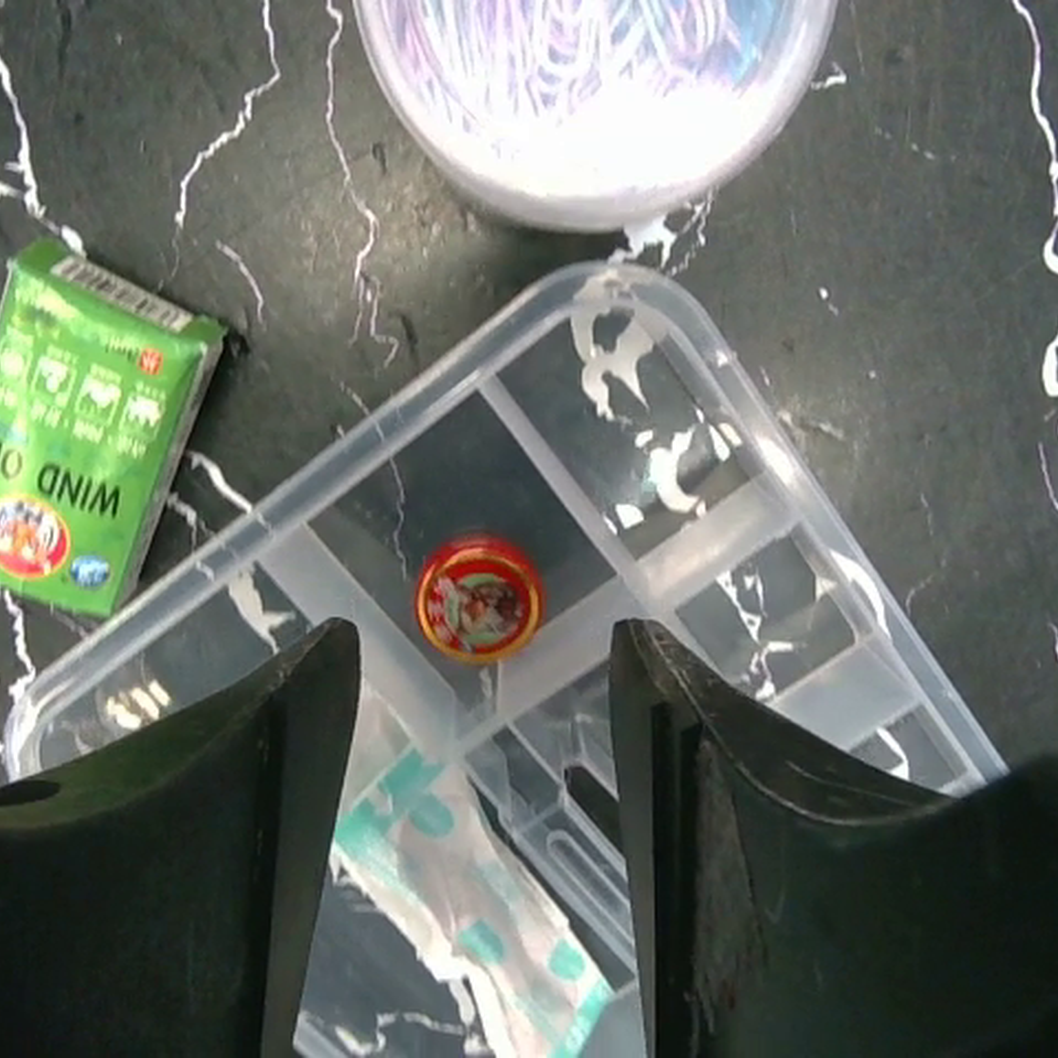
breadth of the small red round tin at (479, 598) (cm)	2.6
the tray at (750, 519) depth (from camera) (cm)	18.0
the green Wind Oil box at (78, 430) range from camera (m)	0.149
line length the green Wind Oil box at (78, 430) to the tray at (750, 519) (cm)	12.8
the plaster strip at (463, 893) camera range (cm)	20.2
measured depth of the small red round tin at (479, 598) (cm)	17.3
